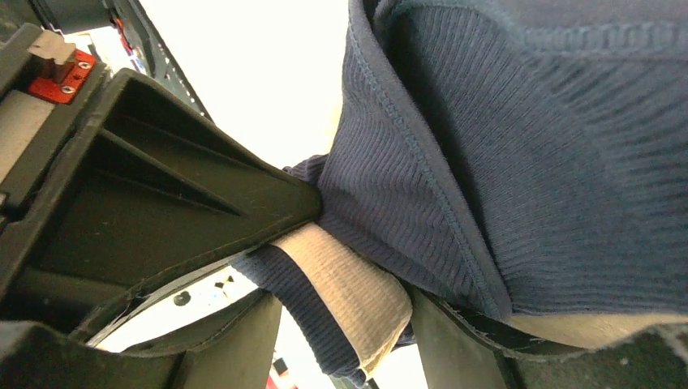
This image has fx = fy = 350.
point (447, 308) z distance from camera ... 4.0 in.
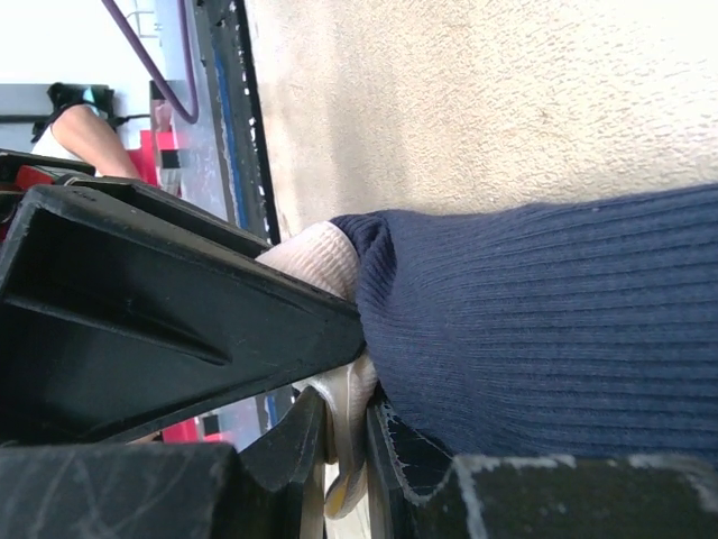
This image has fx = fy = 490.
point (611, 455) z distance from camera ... 1.3 in.
